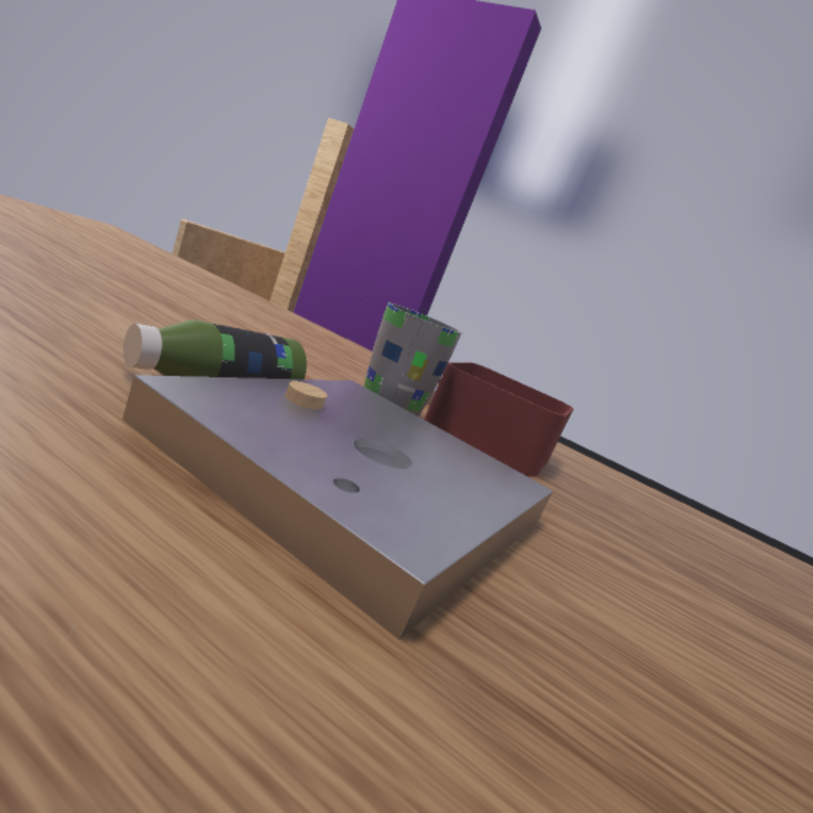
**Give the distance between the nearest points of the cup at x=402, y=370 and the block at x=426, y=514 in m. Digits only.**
0.012

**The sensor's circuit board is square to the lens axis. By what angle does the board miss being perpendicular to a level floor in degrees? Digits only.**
14

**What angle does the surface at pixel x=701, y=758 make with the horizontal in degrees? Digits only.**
0

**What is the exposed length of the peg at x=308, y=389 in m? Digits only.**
0.009

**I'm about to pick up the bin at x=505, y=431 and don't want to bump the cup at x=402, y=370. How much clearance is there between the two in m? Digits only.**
0.014

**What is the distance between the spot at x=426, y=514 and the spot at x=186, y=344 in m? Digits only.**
0.212

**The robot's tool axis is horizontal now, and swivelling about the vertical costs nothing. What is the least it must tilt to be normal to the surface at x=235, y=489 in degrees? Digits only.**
0

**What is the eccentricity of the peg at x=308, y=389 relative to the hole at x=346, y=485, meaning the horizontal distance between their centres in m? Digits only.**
0.121

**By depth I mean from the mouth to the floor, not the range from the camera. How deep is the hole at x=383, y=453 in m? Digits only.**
0.006

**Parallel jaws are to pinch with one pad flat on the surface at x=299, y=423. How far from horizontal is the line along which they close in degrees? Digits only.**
90

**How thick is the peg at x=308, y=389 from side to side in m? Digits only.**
0.028

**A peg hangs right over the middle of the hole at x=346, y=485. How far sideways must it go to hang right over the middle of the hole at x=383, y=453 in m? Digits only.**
0.069

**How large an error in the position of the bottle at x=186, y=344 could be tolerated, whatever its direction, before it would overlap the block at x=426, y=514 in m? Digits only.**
0.007

